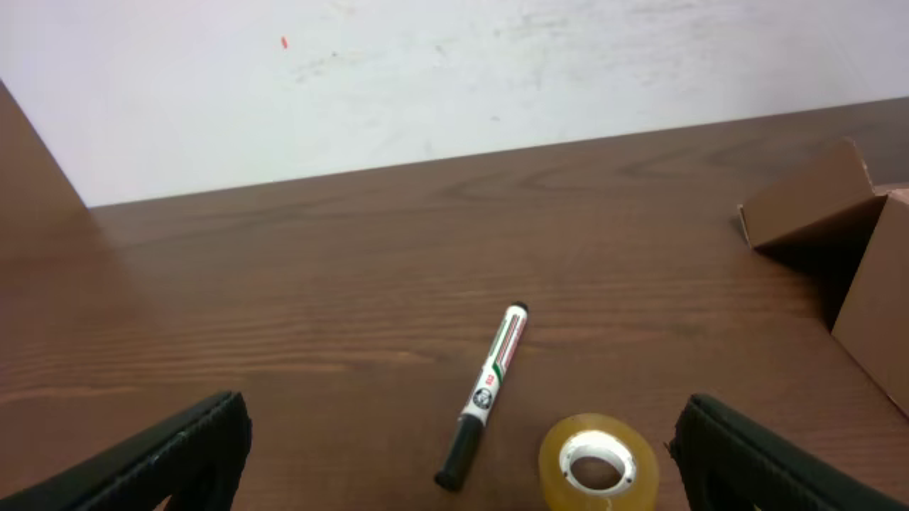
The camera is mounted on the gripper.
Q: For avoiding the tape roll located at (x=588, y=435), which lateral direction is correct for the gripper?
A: left
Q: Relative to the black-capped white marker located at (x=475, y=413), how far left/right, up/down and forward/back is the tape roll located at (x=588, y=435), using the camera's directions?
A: right by 5.6 cm, down by 0.2 cm and back by 2.8 cm
